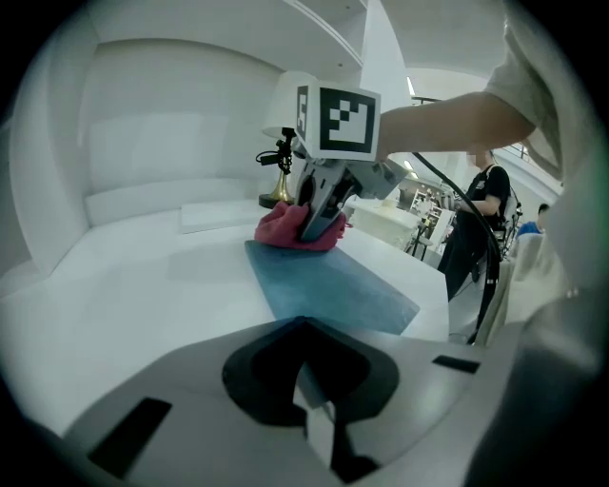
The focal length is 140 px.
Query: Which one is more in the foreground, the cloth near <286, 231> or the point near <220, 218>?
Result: the cloth
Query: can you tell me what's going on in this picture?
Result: someone is using a hand-held gripper to hold a crumpled reddish-pink cloth on a white table, with another person standing in the background.
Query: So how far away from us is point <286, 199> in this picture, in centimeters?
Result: 42.6 centimeters
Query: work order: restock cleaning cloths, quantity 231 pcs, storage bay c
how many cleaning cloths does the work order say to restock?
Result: 231 pcs
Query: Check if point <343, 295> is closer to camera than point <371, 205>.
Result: yes
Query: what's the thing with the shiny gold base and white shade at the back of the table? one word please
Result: lamp
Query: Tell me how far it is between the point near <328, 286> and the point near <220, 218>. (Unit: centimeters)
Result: 26.1 centimeters
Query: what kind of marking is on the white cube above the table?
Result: it has a black and white blocky pattern, like a printed square tag.
